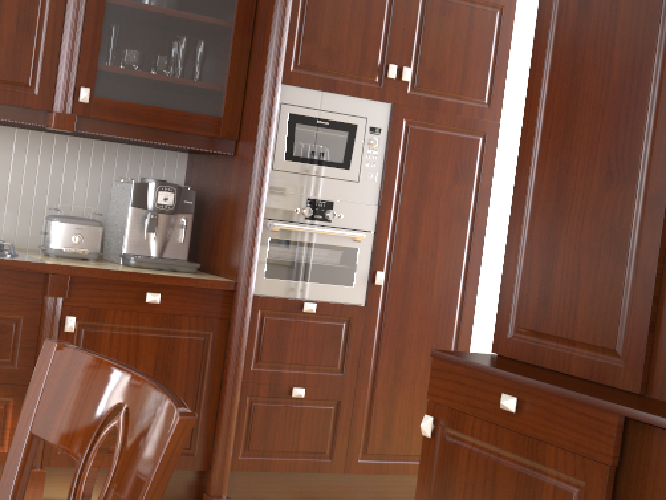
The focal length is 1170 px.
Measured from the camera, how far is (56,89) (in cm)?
386

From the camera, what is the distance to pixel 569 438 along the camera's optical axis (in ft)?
8.14

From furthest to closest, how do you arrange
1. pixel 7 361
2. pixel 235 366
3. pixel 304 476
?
pixel 304 476, pixel 235 366, pixel 7 361

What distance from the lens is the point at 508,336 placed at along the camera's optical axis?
2937mm

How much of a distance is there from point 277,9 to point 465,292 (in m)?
1.36

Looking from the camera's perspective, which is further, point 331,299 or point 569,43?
point 331,299

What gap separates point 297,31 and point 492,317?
6.18 ft

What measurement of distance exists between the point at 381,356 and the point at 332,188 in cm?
67

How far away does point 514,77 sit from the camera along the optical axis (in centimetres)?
539

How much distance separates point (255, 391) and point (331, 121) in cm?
102

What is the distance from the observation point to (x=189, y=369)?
4081 mm

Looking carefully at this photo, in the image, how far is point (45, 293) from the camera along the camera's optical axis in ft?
12.4

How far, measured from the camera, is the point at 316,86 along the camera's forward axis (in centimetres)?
423

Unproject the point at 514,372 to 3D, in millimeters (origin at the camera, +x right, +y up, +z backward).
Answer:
(399, -270, -2666)

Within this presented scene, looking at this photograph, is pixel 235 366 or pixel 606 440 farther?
pixel 235 366

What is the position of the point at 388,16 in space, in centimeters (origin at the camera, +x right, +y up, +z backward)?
(20, 87, -436)

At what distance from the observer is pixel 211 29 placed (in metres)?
4.13

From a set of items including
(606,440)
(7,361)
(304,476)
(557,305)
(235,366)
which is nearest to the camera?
(606,440)

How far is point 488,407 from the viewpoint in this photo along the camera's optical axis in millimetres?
2711

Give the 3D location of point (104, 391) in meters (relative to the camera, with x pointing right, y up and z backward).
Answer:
(-0.20, -0.13, -1.03)

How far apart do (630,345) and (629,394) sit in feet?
0.35

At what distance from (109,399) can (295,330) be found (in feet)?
10.7

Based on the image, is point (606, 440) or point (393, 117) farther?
point (393, 117)
